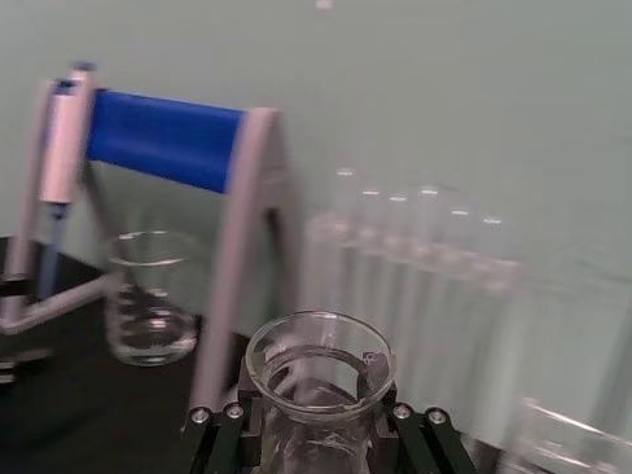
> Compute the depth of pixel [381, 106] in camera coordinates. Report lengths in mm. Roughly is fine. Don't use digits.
Four hundred twenty-six millimetres.
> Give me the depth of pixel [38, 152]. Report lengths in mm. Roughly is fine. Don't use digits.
Five hundred three millimetres.
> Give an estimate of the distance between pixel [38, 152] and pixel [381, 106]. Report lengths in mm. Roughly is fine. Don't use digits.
Three hundred forty-nine millimetres.
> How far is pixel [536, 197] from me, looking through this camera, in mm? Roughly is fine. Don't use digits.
Three hundred eighty-one millimetres.
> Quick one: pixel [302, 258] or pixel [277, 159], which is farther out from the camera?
Pixel [302, 258].
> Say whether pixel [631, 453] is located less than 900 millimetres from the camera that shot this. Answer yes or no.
Yes.
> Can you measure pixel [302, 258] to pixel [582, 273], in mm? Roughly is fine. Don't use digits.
Two hundred thirty-four millimetres.
